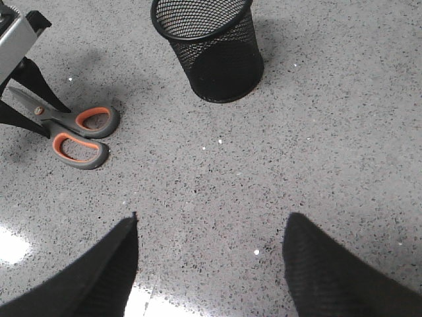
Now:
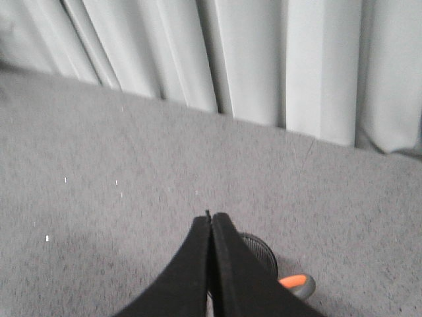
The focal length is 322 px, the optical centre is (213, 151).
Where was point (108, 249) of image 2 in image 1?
[58, 68]
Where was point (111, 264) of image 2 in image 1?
[64, 80]
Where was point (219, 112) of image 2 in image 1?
out of view
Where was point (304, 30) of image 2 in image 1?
out of view
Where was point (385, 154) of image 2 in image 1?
out of view
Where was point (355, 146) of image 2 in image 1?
out of view
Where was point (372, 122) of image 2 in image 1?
out of view
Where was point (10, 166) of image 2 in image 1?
out of view
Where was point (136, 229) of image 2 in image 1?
[87, 41]
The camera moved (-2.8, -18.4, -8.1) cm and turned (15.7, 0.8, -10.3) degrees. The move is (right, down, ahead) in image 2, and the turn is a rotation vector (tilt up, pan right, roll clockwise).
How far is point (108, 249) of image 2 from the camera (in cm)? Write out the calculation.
Match in image 1: (58, 68)
Lens distortion: small
With the camera's turn undone = (58, 68) rotated by (-15.7, -0.8, 10.3) degrees = (68, 132)
Shift in y = 132 − 249 = -117 px
Pixels from centre = 132 − 151 = -19 px
Depth = (focal length × move down − pixels from centre × move ahead) ÷ shift = (322 × (-18.4) − (-19) × (-8.1)) ÷ (-117) = (-5924.8 − 153.9) ÷ (-117) = -6078.7 ÷ (-117) = 52.0 cm
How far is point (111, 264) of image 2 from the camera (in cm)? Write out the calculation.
Match in image 1: (64, 80)
Lens distortion: small
With the camera's turn undone = (64, 80) rotated by (-15.7, -0.8, 10.3) degrees = (70, 144)
Shift in y = 144 − 264 = -120 px
Pixels from centre = 144 − 151 = -7 px
Depth = (focal length × move down − pixels from centre × move ahead) ÷ shift = (322 × (-18.4) − (-7) × (-8.1)) ÷ (-120) = (-5924.8 − 56.7) ÷ (-120) = -5981.5 ÷ (-120) = 49.8 cm
